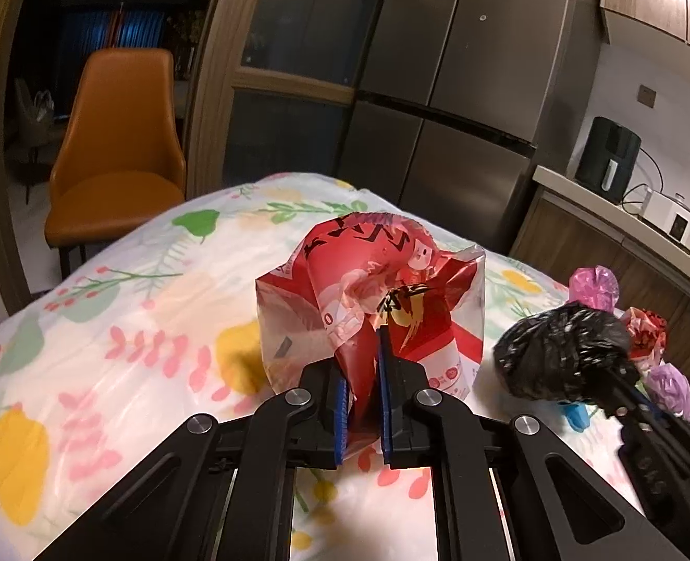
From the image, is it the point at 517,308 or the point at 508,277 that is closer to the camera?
the point at 517,308

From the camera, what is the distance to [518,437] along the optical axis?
61mm

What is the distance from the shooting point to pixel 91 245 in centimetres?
64.5

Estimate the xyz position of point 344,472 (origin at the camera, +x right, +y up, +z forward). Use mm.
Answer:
(-2, -97, 140)

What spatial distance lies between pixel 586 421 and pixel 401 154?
3.219ft

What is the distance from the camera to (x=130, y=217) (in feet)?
2.246

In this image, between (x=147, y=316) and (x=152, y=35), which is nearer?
(x=147, y=316)

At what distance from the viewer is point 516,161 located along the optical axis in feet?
2.395

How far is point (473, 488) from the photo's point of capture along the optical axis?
0.160ft

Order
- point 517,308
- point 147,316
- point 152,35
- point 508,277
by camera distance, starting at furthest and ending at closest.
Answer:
point 152,35 → point 508,277 → point 517,308 → point 147,316

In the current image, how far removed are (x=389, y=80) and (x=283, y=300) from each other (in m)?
1.115

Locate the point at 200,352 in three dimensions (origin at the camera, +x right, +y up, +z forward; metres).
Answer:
(-0.088, -0.045, 0.177)

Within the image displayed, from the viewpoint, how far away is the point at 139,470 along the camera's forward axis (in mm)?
51

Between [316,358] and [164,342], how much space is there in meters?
0.121

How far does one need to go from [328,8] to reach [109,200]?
3.318 feet

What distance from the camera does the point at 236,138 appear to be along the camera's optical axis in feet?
3.170

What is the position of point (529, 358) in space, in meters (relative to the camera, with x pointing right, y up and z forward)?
(0.120, -0.054, 0.180)

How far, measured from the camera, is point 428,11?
750 millimetres

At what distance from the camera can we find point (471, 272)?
0.452 feet

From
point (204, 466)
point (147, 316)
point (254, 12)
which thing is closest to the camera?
point (204, 466)

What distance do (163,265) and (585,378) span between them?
12.75 inches

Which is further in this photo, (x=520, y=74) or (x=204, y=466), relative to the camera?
(x=520, y=74)

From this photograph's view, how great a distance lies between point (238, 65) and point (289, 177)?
1.987 ft
